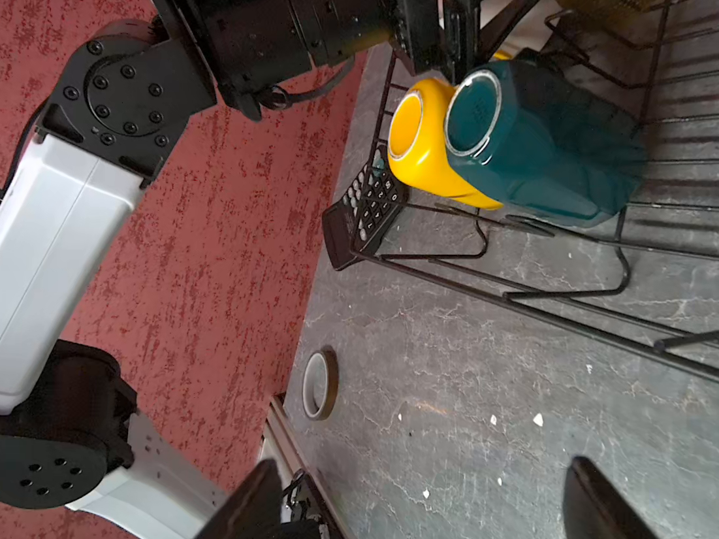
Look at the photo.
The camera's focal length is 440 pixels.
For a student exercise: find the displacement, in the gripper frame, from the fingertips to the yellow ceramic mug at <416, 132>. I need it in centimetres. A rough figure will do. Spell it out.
right zero centimetres, then up zero centimetres, then forward twenty-six centimetres
